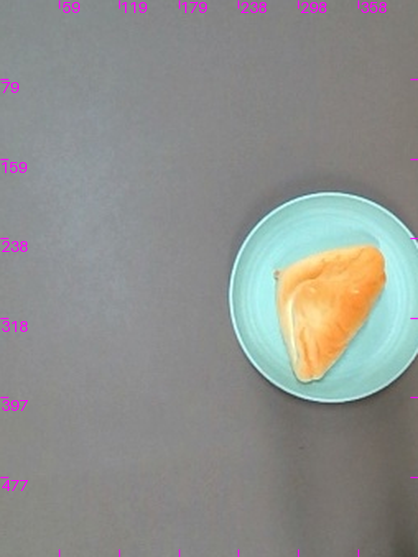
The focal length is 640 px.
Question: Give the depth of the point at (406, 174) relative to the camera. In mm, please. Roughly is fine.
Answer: 629 millimeters.

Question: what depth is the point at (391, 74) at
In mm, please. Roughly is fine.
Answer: 636 millimeters.

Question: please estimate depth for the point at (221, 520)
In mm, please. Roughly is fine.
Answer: 597 millimeters.

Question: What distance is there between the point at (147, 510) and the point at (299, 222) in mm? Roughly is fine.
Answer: 308 millimeters.

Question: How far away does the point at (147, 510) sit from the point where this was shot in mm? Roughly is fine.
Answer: 594 millimeters.

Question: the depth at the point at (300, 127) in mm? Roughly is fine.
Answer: 626 millimeters.

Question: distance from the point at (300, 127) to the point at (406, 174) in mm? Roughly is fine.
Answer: 118 millimeters.

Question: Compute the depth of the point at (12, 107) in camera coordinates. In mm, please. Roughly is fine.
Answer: 612 millimeters.

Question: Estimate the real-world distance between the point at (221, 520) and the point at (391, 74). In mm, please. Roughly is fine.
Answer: 472 millimeters.

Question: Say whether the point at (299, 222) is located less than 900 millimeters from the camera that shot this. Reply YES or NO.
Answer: YES.

